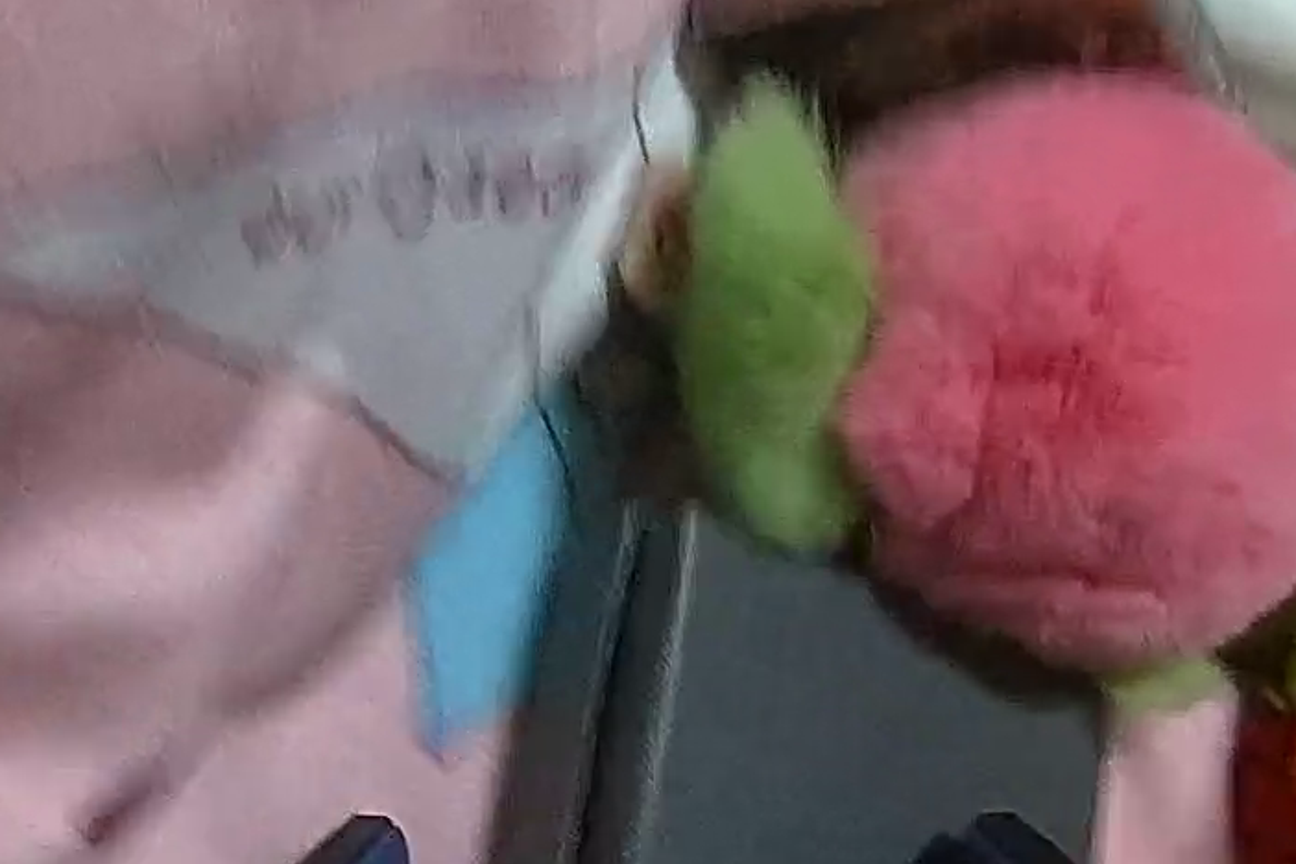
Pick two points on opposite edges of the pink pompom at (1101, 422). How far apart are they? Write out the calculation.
Real size: about 7.5 cm
Edges: (1091, 673), (1117, 73)
Size in pixels = sqrt((1117 - 1091)^2 + (673 - 73)^2) = 601 px
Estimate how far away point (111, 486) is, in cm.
11.2
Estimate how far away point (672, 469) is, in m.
0.167
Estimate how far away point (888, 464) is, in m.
0.157
